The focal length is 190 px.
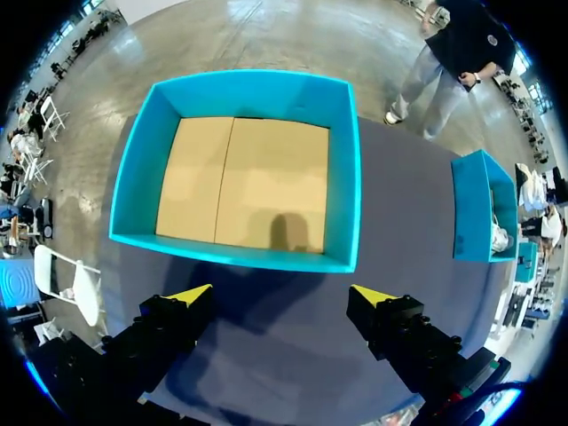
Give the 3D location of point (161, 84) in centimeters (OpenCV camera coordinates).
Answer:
(-23.3, -25.7, 23.7)

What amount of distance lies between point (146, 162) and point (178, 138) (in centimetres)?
10.9

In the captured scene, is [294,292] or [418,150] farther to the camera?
[418,150]

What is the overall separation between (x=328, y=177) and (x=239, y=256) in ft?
0.754

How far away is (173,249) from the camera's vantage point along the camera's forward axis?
8.20 inches

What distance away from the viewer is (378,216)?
0.365 meters

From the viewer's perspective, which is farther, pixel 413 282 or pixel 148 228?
pixel 413 282

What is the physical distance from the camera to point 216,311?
1.102ft

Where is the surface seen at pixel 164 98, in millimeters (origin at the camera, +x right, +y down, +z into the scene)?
(-245, -249, 274)

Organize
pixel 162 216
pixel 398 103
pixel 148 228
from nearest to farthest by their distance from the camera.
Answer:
1. pixel 148 228
2. pixel 162 216
3. pixel 398 103

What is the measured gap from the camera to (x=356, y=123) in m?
0.233

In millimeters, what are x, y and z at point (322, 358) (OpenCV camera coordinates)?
(92, 320, 333)

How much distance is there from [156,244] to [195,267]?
0.145 metres

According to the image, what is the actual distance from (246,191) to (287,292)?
0.212 metres

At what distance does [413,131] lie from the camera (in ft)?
4.110

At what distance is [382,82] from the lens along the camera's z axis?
129.6 cm

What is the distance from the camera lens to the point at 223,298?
33.9cm

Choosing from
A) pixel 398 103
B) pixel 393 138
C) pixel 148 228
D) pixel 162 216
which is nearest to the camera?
pixel 148 228

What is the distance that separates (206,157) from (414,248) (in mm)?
512

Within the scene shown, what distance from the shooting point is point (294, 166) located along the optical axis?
14.28 inches

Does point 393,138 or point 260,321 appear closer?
point 260,321

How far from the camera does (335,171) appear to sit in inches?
12.38

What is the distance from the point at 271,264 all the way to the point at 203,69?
1.911 metres
